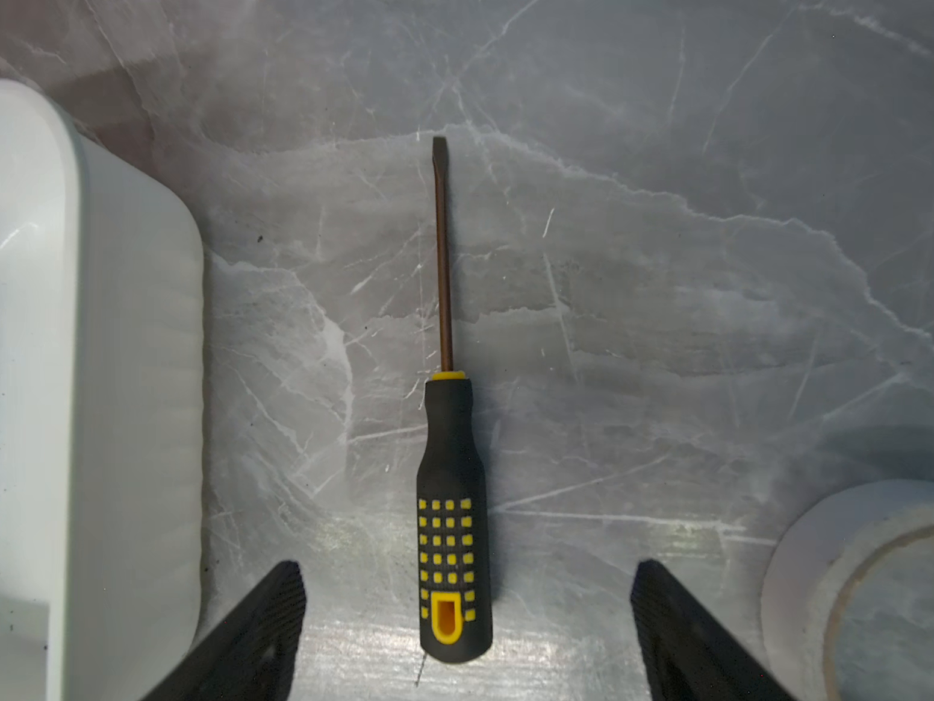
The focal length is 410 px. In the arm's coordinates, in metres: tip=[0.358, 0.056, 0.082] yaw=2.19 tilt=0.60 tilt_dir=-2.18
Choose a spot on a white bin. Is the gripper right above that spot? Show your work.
White bin: at (8, 649)
Spot straight below the gripper: (512, 503)
Gap right in the picture ~ -0.253 m
Gap up in the picture ~ -0.080 m
Picture right, in the arm's axes = (cos(yaw), sin(yaw)) = (cos(2.19), sin(2.19)) = (-0.580, 0.814)
Picture up, in the arm's axes = (-sin(yaw), cos(yaw)) = (-0.814, -0.580)
Move = gap right * picture right + gap up * picture up = -0.253 * (-0.580, 0.814) + (-0.080) * (-0.814, -0.580) = (0.212, -0.160) m
New position = tip + move = (0.358, 0.056) + (0.212, -0.160) = (0.570, -0.104) m
Length of the move = sqrt(0.212**2 + (-0.160)**2) = 0.266 m
Lined up (within 0.02 m)? 0.266 >= 0.02, so no
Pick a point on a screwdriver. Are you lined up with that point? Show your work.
Screwdriver: at (450, 478)
Spot straight below the gripper: (512, 503)
Gap right in the picture ~ -0.019 m
Gap up in the picture ~ 0.013 m
Picture right, in the arm's axes = (cos(yaw), sin(yaw)) = (cos(2.19), sin(2.19)) = (-0.580, 0.814)
Picture up, in the arm's axes = (-sin(yaw), cos(yaw)) = (-0.814, -0.580)
Move = gap right * picture right + gap up * picture up = -0.019 * (-0.580, 0.814) + 0.013 * (-0.814, -0.580) = (0.000, -0.023) m
New position = tip + move = (0.358, 0.056) + (0.000, -0.023) = (0.358, 0.033) m
Length of the move = sqrt(0.000**2 + (-0.023)**2) = 0.023 m
Lined up (within 0.02 m)? 0.023 >= 0.02, so no
